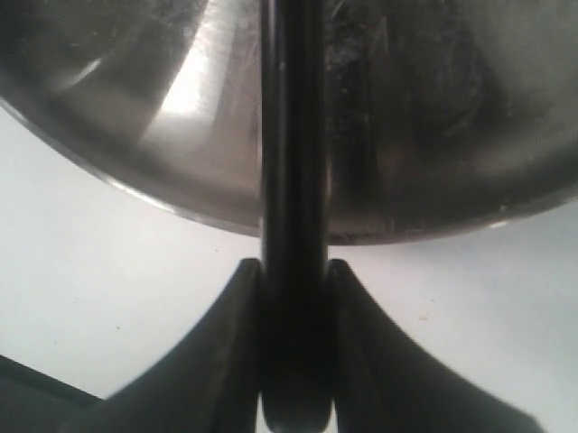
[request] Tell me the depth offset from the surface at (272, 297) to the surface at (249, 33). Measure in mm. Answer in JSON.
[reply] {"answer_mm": 25}
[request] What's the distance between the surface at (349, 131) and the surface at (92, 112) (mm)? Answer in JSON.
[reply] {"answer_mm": 76}
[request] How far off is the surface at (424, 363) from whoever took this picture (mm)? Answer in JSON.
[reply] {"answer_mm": 73}
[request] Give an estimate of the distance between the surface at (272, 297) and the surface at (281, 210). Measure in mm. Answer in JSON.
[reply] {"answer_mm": 20}
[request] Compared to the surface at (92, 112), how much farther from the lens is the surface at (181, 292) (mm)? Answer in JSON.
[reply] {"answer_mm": 43}
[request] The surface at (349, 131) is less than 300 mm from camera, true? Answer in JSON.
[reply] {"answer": true}
